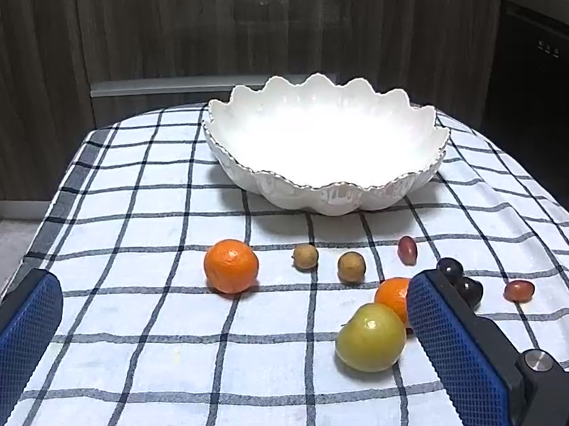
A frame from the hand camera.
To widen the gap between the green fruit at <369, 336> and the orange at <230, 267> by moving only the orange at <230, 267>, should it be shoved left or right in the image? left
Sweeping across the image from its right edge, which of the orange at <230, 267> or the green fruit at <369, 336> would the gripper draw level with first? the green fruit
